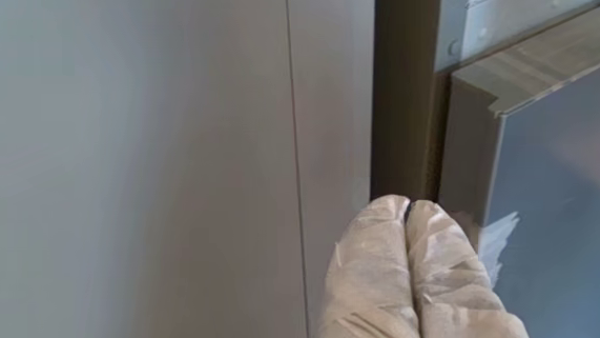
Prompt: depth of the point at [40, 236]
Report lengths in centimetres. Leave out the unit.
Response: 33.8

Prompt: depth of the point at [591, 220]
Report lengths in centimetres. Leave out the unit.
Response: 59.8

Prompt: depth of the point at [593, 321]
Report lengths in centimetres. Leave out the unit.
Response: 77.1

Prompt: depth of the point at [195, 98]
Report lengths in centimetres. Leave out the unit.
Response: 36.5

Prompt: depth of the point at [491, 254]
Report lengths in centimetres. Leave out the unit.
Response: 50.8

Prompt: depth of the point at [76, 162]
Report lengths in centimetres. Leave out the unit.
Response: 33.4

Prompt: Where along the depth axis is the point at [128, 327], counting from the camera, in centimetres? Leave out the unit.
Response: 40.5

